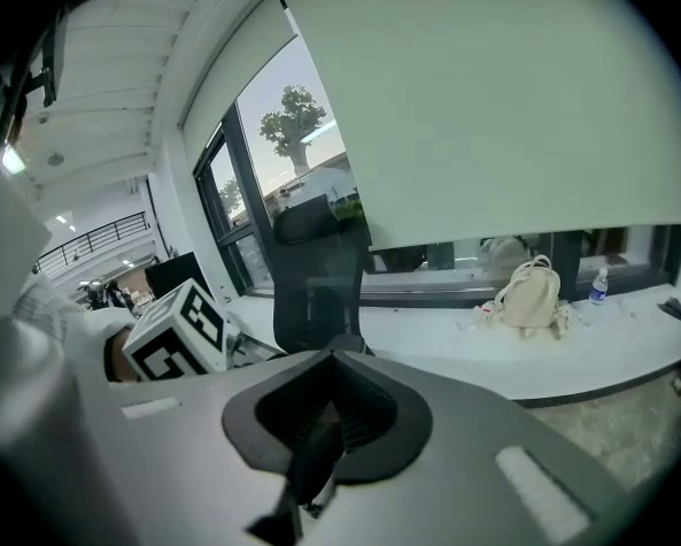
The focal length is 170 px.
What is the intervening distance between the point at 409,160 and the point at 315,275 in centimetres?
56.4

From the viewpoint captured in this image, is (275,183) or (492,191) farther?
(275,183)

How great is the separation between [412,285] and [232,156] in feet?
5.00

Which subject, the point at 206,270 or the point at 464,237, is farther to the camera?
the point at 206,270

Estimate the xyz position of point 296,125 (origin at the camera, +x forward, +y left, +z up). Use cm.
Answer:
(74.1, 23.4, 78.9)

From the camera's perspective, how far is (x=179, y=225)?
1.53 metres

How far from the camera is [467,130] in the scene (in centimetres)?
36.9

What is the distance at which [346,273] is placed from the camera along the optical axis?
64.3 cm

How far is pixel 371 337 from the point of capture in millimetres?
768

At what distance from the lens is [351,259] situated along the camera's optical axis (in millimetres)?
637

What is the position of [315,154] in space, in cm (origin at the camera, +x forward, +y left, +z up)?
(78.6, 13.1, 61.5)

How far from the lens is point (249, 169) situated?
1069 mm

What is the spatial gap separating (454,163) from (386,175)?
238 mm

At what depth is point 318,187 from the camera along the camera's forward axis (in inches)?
34.64

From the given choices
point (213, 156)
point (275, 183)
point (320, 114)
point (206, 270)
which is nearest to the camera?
point (320, 114)

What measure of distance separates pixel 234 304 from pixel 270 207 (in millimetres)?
1175

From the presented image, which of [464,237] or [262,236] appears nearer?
[464,237]

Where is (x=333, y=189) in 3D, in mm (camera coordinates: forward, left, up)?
(836, 35, 432)

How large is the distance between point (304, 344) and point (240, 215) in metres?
1.25

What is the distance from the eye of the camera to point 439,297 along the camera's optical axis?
2.573 feet

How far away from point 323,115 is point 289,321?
3.225 feet

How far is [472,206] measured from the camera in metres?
0.47

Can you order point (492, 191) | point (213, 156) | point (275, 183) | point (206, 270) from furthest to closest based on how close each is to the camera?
point (206, 270) > point (213, 156) > point (275, 183) > point (492, 191)
